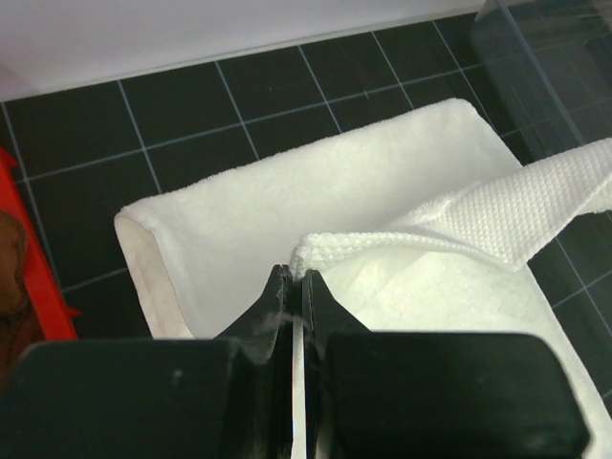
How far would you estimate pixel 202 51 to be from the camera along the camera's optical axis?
415 millimetres

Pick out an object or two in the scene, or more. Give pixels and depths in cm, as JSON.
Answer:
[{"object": "rust-brown cloth", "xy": [11, 273], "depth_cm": 24.5}]

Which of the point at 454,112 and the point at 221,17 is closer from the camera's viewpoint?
the point at 221,17

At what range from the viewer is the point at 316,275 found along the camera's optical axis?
13.5 cm

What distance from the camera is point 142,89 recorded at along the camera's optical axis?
388 mm

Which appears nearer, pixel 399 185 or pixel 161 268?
pixel 161 268

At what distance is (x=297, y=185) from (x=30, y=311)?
0.800 feet

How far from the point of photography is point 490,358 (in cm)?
3.3

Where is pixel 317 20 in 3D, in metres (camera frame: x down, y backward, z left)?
(-0.260, -0.459, -0.014)

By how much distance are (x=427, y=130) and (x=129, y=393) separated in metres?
0.468

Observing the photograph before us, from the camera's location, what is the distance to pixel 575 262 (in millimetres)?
461

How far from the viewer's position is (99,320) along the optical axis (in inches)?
12.38

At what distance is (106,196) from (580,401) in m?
0.529

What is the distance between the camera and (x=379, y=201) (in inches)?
16.03

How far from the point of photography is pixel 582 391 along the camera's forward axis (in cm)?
40.4

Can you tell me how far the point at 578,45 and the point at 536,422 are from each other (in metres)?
0.769

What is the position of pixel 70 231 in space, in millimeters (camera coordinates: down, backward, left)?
(0, -330, 210)

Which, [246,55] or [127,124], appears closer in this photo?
[127,124]
